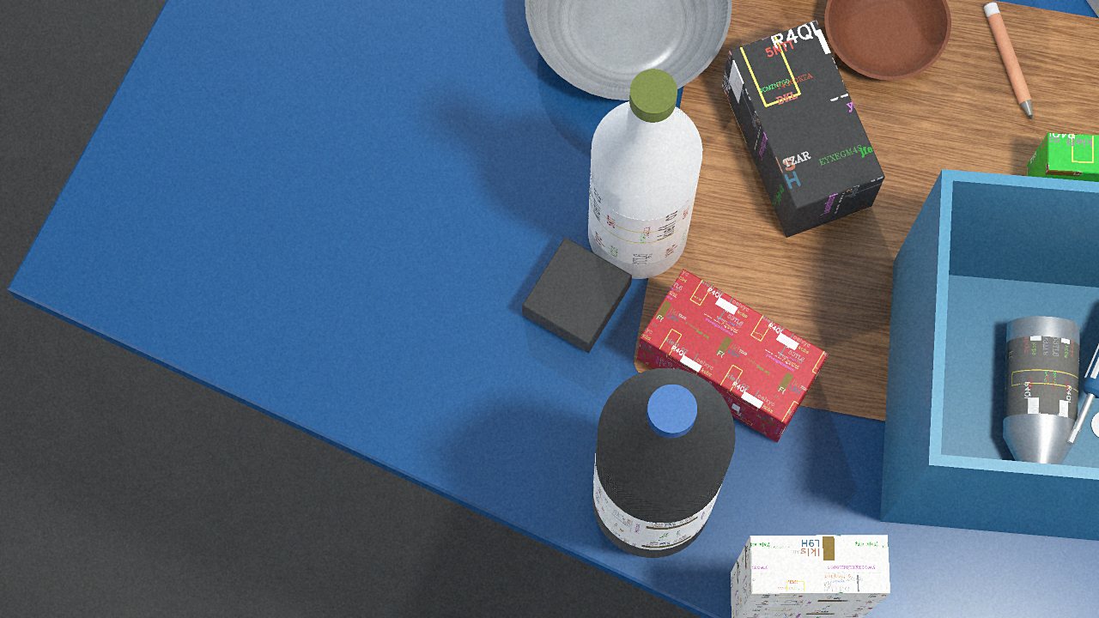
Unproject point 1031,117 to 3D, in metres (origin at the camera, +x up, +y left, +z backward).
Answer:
(0.148, -0.372, -1.679)

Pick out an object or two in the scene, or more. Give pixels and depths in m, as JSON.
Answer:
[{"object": "box", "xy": [576, 294], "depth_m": 1.623}, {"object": "bottle", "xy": [1041, 388], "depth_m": 1.573}]

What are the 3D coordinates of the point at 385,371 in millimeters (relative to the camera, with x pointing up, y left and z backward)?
(-47, 123, -1637)

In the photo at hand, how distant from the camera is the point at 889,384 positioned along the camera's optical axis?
161.5 cm

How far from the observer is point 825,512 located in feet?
5.275

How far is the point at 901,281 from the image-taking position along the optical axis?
159.6cm

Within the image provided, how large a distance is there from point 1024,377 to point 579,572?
2.724ft

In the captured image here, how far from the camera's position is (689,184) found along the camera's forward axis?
147.6 centimetres

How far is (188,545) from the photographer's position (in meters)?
2.324

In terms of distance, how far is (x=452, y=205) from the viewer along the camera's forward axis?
167.1cm

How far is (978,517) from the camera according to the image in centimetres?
155.2

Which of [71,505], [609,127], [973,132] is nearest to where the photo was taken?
[609,127]

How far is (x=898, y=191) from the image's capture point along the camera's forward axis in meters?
1.670

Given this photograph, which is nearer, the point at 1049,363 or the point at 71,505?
the point at 1049,363

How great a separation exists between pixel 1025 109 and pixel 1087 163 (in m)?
0.100

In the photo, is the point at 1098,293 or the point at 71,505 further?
the point at 71,505

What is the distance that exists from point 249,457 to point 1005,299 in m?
0.985

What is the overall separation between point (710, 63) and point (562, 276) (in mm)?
216
